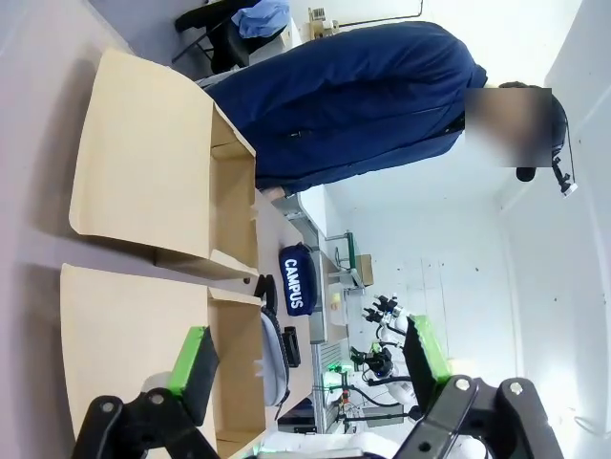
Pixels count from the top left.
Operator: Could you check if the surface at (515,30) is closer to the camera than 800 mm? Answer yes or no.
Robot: no
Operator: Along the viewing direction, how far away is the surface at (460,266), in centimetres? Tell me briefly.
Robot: The surface at (460,266) sits 338.3 cm from the camera.
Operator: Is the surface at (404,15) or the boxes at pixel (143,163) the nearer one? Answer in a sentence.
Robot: Of the boxes at pixel (143,163) and the surface at (404,15), the one nearer the lens is the boxes at pixel (143,163).
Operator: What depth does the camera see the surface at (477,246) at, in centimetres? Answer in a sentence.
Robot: The surface at (477,246) has a depth from the camera of 338.9 cm.
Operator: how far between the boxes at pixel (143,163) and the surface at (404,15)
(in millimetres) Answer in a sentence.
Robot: distance from the boxes at pixel (143,163) to the surface at (404,15) is roughly 2311 mm
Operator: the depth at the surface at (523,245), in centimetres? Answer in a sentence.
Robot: The surface at (523,245) lies at roughly 292.2 cm from the camera.
